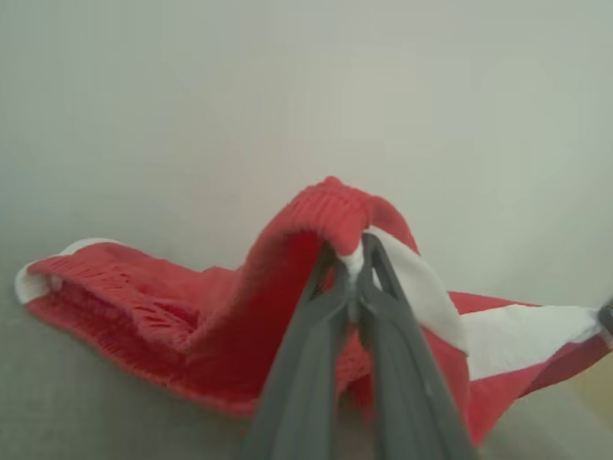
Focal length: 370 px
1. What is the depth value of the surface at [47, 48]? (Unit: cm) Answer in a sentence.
The surface at [47, 48] sits about 25.8 cm away.
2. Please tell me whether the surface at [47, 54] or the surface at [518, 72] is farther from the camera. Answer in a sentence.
I think the surface at [518, 72].
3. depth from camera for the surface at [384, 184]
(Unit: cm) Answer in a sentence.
The surface at [384, 184] sits about 43.6 cm away.
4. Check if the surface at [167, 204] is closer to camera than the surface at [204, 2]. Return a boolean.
False
